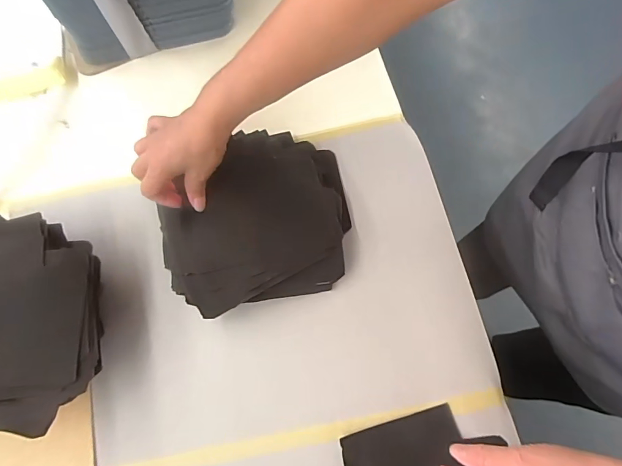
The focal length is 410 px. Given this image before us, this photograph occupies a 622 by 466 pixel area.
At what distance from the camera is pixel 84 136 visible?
0.56 m

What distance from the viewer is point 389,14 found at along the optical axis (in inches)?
12.35

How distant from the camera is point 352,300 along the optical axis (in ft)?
1.58

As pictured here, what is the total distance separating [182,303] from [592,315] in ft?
1.58

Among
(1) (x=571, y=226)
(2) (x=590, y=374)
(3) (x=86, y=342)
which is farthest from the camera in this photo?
(2) (x=590, y=374)

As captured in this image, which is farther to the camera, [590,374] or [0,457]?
[590,374]

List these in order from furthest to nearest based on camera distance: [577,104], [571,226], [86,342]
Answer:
[577,104] → [571,226] → [86,342]

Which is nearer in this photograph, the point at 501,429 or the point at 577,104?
the point at 501,429

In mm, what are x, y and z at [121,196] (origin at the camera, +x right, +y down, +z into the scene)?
(-246, -48, 527)

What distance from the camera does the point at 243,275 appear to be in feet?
1.49

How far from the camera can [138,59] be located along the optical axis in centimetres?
59.3

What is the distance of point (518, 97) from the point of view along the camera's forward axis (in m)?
1.31

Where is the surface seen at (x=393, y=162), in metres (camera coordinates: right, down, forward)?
(0.107, -0.091, 0.525)

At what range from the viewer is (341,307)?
0.48 m

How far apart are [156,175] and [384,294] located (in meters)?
0.29

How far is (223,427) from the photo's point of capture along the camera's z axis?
1.423 feet

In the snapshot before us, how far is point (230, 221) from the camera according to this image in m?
0.46

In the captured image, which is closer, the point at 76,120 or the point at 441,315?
the point at 441,315

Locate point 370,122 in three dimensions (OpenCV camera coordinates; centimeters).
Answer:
(8.0, -14.8, 54.1)

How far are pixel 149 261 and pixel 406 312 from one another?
0.32 metres

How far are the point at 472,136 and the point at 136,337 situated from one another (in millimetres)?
1241

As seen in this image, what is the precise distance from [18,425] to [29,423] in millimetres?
12

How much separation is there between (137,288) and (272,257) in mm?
175
